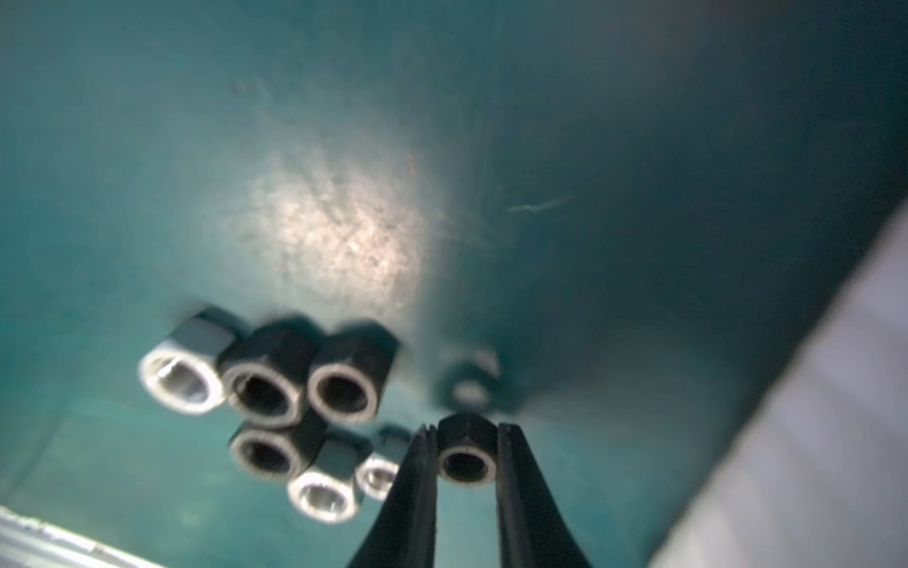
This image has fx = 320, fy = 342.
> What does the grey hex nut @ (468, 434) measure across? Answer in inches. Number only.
0.6
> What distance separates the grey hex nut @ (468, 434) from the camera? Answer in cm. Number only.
8.6
